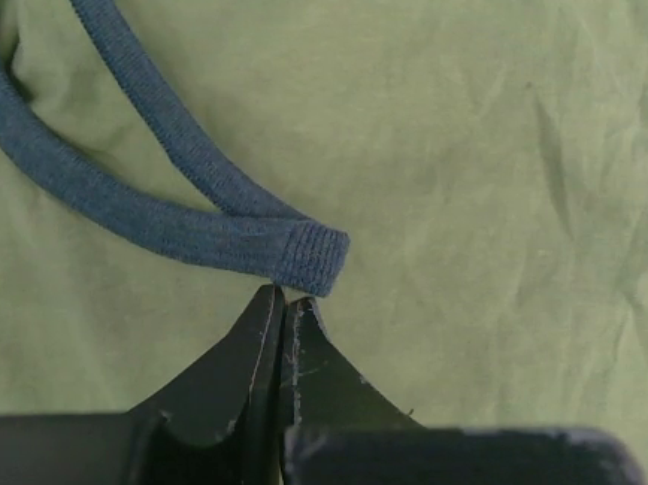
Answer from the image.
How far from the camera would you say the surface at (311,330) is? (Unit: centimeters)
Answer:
The camera is 11.3 centimeters from the surface at (311,330).
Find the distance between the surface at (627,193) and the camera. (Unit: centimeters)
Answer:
22.4 centimeters from the camera.
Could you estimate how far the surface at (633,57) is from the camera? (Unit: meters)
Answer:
It's roughly 0.216 meters from the lens.
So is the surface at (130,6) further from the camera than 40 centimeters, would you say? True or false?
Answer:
False
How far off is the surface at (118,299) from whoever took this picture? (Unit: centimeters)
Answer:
The depth is 19.8 centimeters.
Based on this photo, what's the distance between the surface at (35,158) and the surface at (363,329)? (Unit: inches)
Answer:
Straight line: 5.0 inches.
